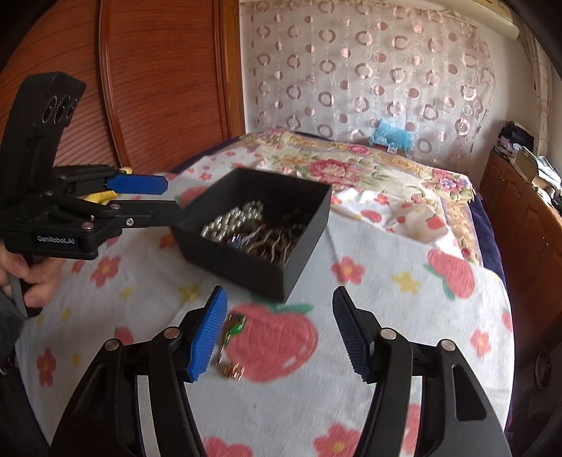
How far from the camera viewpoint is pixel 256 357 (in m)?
0.151

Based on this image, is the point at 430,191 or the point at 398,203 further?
the point at 430,191

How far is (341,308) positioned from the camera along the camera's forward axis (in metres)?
0.099

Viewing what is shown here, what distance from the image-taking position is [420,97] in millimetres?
1237

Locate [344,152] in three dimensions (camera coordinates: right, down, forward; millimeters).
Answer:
(368, -487, 1144)

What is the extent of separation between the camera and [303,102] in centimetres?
176.4

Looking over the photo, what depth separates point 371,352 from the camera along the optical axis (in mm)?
67

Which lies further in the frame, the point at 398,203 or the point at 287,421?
the point at 398,203

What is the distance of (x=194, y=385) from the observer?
0.131 metres

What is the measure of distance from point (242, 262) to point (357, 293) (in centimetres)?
11.0

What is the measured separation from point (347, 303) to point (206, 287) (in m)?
0.151

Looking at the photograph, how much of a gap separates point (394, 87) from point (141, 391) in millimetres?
2123

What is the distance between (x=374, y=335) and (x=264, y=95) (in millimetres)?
2327

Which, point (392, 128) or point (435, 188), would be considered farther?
point (392, 128)

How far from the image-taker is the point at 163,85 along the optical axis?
71.9 centimetres

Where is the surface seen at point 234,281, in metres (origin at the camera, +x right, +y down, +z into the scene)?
(-0.043, 0.042, 0.199)

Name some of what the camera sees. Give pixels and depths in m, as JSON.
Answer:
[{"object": "white strawberry-print cloth", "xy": [386, 316], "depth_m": 0.170}]

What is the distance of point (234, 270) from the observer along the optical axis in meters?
0.184
